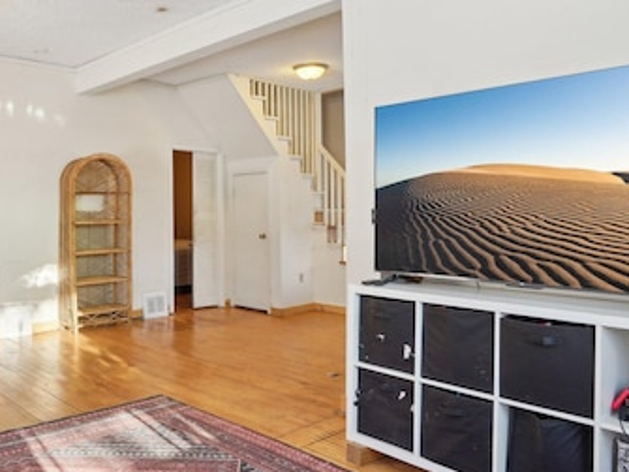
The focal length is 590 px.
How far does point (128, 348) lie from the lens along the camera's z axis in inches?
195

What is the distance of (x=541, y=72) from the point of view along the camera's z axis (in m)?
2.79

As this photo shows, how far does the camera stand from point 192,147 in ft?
23.0

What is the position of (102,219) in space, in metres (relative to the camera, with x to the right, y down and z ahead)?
(-2.30, -0.18, 6.08)

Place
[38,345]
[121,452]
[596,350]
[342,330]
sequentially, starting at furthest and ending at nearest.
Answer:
[342,330] > [38,345] > [121,452] > [596,350]

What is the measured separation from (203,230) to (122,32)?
311 cm

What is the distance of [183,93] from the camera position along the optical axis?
266 inches

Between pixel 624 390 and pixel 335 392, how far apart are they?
6.52ft

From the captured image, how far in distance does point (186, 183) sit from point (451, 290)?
6.63 m

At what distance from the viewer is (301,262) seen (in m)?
7.24

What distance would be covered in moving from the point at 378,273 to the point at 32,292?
12.7 feet

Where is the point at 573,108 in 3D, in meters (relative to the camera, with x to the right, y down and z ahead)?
(0.98, -0.50, 2.51)

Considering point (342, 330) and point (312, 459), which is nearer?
point (312, 459)

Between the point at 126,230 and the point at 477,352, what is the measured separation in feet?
14.8

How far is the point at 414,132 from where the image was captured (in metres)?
2.94

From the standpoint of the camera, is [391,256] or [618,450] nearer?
[618,450]

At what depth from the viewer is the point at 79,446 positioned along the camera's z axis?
2.86m

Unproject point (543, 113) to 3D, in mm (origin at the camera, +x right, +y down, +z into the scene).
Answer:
(895, -495, 2582)

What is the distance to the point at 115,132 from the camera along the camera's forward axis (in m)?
6.17

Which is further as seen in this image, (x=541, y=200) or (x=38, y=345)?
(x=38, y=345)

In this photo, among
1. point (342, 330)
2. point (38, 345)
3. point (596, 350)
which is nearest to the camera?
point (596, 350)

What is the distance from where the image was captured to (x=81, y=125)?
586 cm

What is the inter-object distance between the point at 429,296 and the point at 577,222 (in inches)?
24.4
